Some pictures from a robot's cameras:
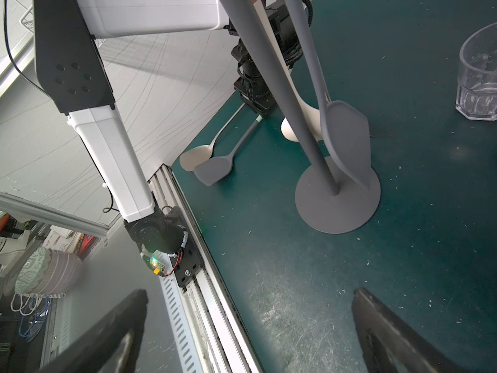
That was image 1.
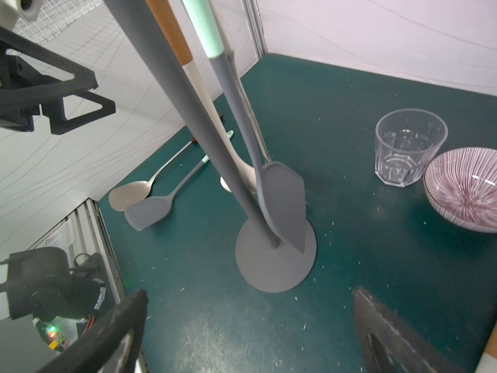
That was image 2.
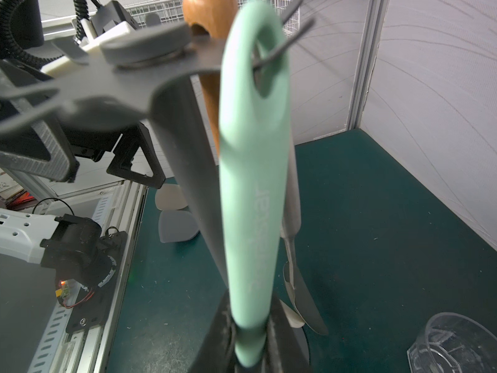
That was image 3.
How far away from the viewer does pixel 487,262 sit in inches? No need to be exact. 16
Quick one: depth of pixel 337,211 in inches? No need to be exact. 20
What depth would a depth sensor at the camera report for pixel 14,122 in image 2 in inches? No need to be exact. 7
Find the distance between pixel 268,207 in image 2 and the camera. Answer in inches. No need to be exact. 8
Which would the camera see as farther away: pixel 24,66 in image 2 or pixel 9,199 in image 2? pixel 9,199 in image 2
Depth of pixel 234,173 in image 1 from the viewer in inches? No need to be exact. 21
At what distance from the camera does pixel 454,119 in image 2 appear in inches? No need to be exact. 16
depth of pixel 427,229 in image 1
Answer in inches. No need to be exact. 11
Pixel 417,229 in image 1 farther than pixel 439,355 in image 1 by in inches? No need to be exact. 9
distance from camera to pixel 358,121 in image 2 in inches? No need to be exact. 18
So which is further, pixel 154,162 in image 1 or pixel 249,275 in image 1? pixel 154,162 in image 1
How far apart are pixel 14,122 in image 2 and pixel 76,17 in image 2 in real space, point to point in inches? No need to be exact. 16
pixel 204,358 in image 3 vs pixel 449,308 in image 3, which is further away pixel 449,308 in image 3
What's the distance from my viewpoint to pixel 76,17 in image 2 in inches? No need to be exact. 17
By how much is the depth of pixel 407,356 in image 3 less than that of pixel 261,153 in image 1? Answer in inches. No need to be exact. 7
